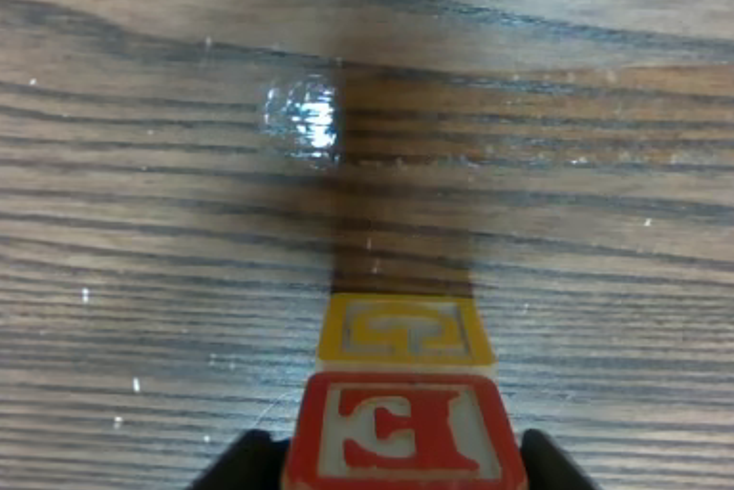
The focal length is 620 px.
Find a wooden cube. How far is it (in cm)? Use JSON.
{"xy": [404, 473], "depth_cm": 7.7}
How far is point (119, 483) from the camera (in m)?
0.144
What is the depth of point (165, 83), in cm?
11.7
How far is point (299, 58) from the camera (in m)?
0.115
